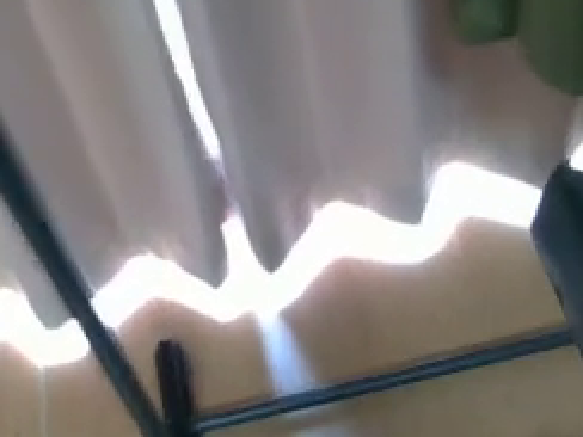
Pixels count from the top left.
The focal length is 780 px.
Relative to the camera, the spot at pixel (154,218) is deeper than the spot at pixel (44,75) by 13.2 centimetres.
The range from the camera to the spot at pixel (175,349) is 79.6 centimetres.
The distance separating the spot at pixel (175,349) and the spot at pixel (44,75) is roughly 32.9 centimetres.
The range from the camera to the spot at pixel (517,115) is 79.7 centimetres.
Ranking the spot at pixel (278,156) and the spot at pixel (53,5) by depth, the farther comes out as the spot at pixel (278,156).
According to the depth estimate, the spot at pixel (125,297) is 83.5 centimetres from the camera.
